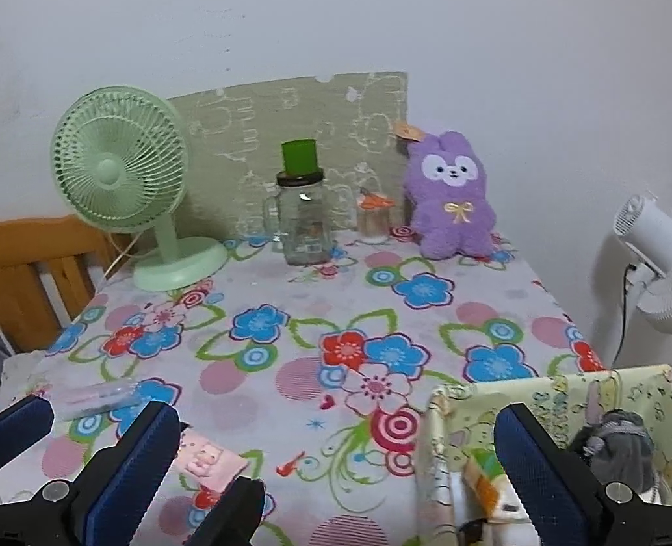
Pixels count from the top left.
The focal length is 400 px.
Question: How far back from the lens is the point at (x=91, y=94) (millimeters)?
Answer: 419

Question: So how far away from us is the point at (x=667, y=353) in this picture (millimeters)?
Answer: 901

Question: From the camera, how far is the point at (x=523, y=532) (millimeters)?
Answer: 173

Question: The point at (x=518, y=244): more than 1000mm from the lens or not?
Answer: no

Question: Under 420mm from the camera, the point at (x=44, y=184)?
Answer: no

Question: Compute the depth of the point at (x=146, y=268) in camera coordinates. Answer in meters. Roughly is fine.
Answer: 0.62

